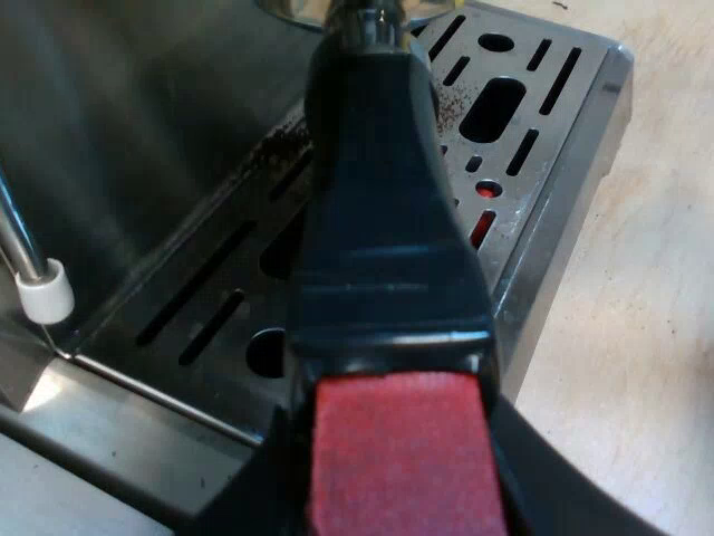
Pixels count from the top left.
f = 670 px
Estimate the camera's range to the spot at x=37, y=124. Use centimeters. Its depth is about 17.0 centimeters.
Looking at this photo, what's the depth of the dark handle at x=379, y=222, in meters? 0.092 meters or so.
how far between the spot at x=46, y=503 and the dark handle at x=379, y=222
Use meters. The distance is about 0.141 meters.
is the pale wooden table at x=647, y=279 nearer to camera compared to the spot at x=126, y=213 nope
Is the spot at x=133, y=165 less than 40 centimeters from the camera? yep
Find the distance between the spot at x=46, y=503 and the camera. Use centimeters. The camera is 18.2 centimeters from the spot at x=46, y=503.
